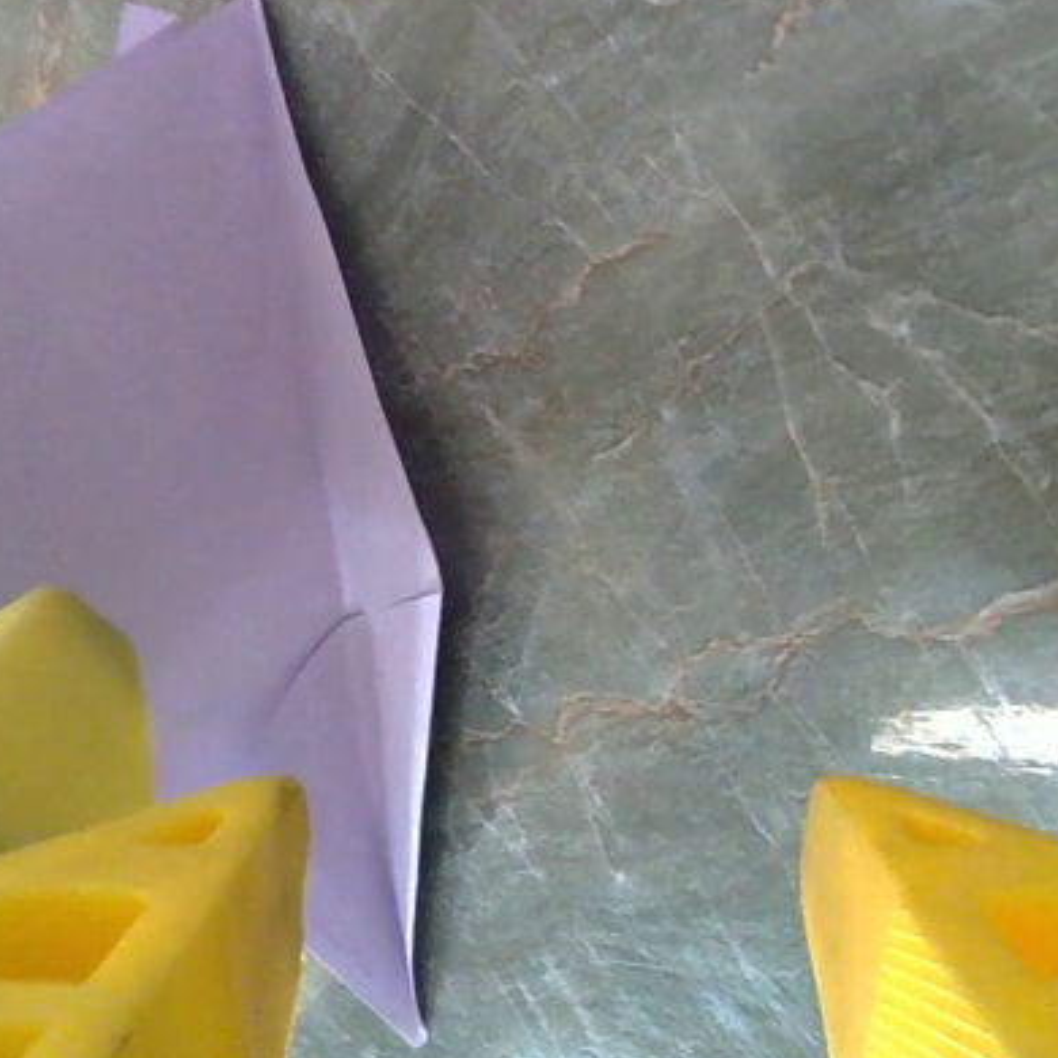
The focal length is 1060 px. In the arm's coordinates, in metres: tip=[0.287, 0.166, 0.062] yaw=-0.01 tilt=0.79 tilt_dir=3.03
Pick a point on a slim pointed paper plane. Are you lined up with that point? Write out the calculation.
Slim pointed paper plane: pixel (77, 370)
Going straight down, the gripper lands at: (840, 629)
Error right in the image ≈ -0.108 m
Error up in the image ≈ 0.016 m
Image right, in the arm's axes = (cos(yaw), sin(yaw)) = (cos(-0.01), sin(-0.01)) = (1.000, -0.010)
Image up, in the arm's axes = (-sin(yaw), cos(yaw)) = (0.010, 1.000)
Move = error right * image right + error up * image up = -0.108 * (1.000, -0.010) + 0.016 * (0.010, 1.000) = (-0.108, 0.017) m
Goal = tip + move = (0.287, 0.166) + (-0.108, 0.017) = (0.179, 0.183) m
Length of the move = sqrt((-0.108)^2 + 0.017^2) = 0.109 m
Lined up (within 0.02 m)? 0.109 >= 0.02, so no
